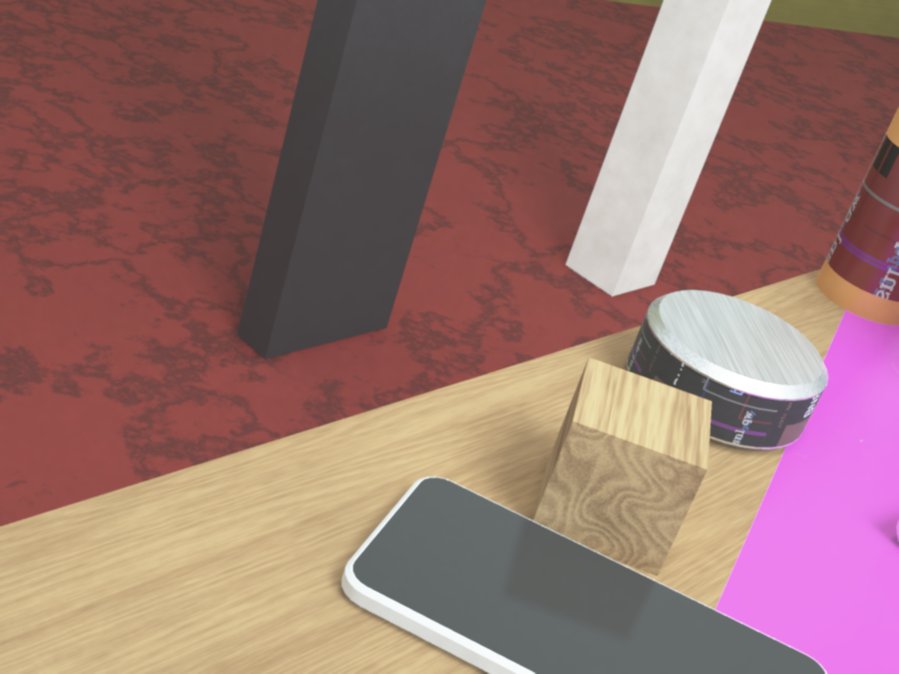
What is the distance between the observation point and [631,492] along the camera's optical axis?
473mm

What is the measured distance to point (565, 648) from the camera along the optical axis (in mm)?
425

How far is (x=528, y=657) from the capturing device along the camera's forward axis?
416 mm

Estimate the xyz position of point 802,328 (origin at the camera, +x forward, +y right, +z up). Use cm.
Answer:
(71.0, 18.8, 0.5)

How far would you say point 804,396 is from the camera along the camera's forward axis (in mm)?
571

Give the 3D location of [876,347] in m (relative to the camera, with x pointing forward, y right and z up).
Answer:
(0.716, 0.229, -0.005)

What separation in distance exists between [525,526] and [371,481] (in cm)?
5.8

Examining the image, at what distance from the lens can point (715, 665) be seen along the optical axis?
17.29 inches

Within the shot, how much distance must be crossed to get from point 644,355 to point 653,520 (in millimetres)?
127

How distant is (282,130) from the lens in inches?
100.34

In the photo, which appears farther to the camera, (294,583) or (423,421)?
(423,421)

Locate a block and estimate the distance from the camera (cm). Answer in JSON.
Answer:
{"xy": [625, 466], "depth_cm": 46.8}

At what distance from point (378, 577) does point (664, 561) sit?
11.4 centimetres

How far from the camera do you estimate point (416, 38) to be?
5.596ft

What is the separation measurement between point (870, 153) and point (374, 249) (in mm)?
2082

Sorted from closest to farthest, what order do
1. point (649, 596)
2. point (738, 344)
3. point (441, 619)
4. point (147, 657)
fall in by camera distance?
point (147, 657) < point (441, 619) < point (649, 596) < point (738, 344)

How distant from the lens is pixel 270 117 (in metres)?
2.586
